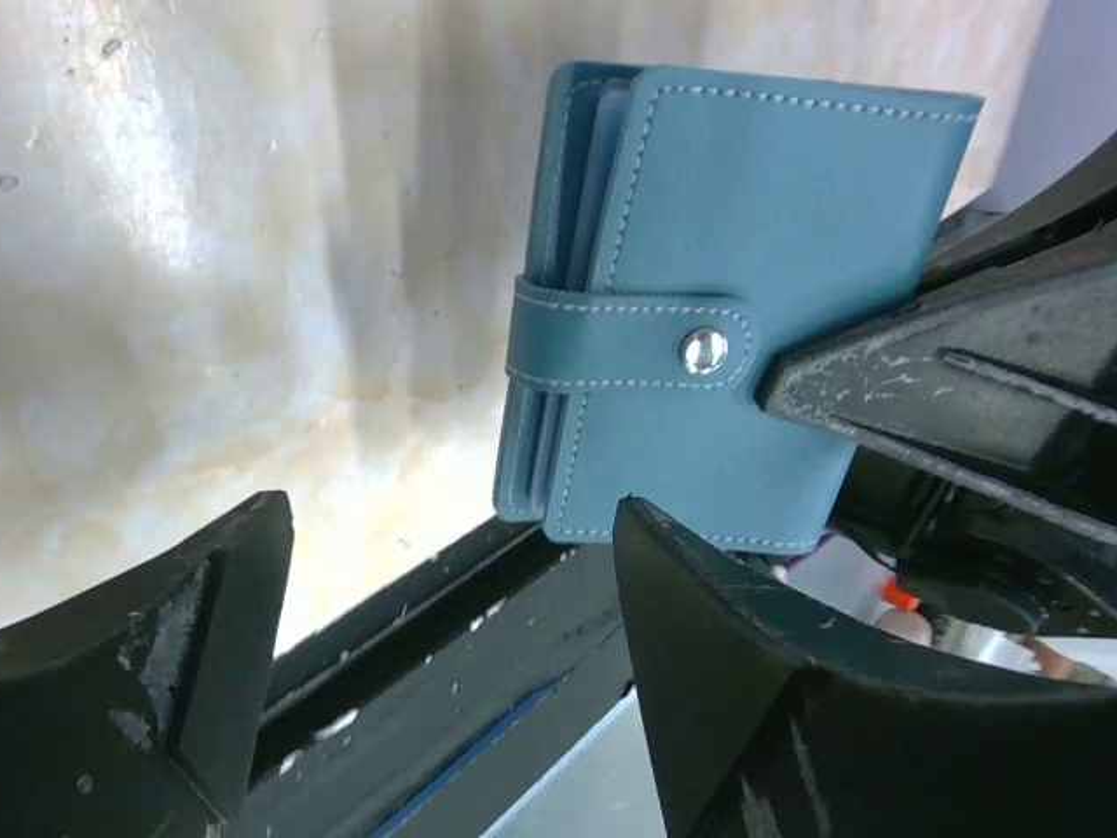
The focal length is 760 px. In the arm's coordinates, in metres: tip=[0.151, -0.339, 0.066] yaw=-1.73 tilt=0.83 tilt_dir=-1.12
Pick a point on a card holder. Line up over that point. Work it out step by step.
Card holder: at (765, 182)
Spot straight below the gripper: (303, 431)
Gap right in the picture ≈ 0.057 m
Gap up in the picture ≈ 0.061 m
Picture right, in the arm's axes = (cos(yaw), sin(yaw)) = (cos(-1.73), sin(-1.73)) = (-0.159, -0.987)
Picture up, in the arm's axes = (-sin(yaw), cos(yaw)) = (0.987, -0.159)
Move = gap right * picture right + gap up * picture up = 0.057 * (-0.159, -0.987) + 0.061 * (0.987, -0.159) = (0.051, -0.066) m
Goal = tip + move = (0.151, -0.339) + (0.051, -0.066) = (0.202, -0.405) m
Length of the move = sqrt(0.051^2 + (-0.066)^2) = 0.083 m
Lined up already (within 0.02 m)? 0.083 >= 0.02, so no
